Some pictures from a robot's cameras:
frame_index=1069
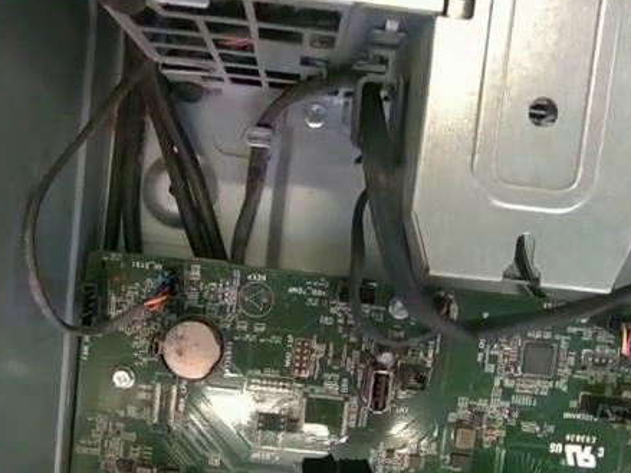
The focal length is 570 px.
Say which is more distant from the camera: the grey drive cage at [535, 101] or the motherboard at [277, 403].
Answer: The motherboard.
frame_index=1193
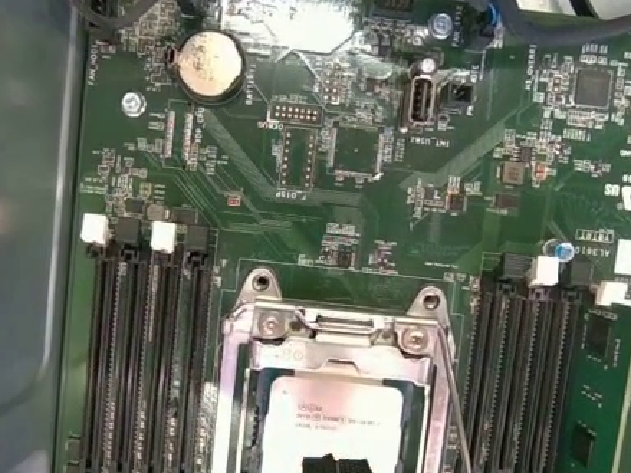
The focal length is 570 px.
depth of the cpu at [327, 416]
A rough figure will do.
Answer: 182 millimeters.
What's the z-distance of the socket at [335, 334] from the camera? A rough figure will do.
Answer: 183 millimeters.
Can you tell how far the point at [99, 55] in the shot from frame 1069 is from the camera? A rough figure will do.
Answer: 192 millimeters.
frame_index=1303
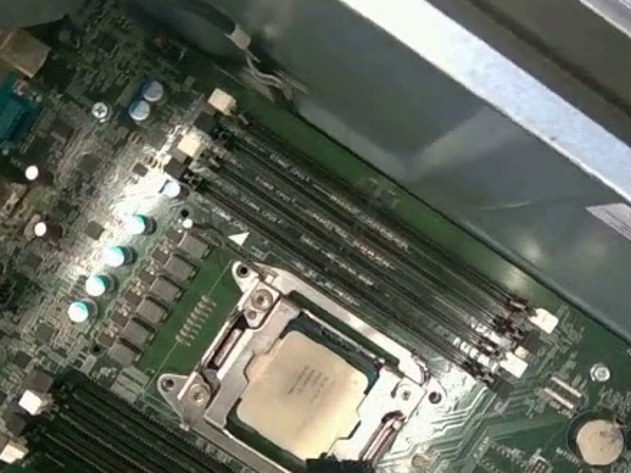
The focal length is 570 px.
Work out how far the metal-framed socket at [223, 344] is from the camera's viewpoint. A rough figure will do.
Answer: 230 millimeters.
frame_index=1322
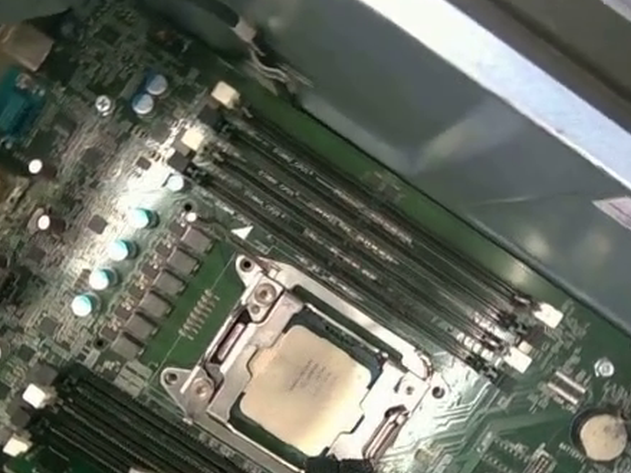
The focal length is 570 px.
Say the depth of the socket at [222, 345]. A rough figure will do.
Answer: 229 millimeters.
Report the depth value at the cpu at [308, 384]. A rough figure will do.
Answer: 226 millimeters.
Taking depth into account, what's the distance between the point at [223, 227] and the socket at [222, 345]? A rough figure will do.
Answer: 48 millimeters.
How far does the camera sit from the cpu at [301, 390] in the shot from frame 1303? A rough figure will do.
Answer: 226 millimeters.
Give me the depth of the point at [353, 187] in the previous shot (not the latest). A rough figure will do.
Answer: 233 millimeters.
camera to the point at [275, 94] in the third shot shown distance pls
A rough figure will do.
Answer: 227 millimeters.
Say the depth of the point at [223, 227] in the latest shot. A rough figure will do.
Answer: 232 millimeters.
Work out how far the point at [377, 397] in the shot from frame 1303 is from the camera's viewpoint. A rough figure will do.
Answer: 229 millimeters.
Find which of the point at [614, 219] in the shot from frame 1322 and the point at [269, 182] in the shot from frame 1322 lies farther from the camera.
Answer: The point at [269, 182] in the shot from frame 1322.
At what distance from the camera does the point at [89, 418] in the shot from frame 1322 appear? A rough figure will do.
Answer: 228 millimeters.
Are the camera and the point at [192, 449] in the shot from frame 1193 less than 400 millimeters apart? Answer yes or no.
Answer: Yes.
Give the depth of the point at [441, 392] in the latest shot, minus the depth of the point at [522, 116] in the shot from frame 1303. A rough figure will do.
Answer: 153 millimeters.
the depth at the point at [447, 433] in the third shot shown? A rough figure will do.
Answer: 237 millimeters.
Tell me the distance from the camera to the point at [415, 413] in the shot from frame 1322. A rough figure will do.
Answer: 236 millimeters.
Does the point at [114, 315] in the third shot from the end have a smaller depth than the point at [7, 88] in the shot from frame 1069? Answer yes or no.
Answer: No.
